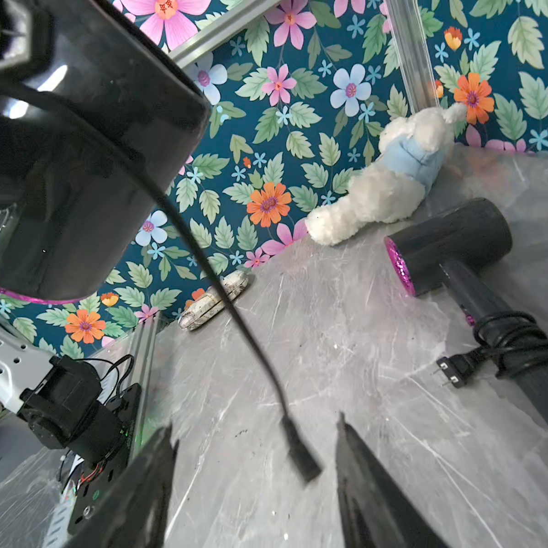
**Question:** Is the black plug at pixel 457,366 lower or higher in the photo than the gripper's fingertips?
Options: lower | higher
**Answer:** higher

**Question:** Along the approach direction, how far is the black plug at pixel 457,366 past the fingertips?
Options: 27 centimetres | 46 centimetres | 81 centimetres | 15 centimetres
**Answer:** 15 centimetres

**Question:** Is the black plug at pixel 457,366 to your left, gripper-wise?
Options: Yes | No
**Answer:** No

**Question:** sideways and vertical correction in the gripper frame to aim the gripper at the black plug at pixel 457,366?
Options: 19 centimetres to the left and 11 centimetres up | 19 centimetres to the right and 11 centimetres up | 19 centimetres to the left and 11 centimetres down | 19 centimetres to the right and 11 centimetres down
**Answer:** 19 centimetres to the right and 11 centimetres down

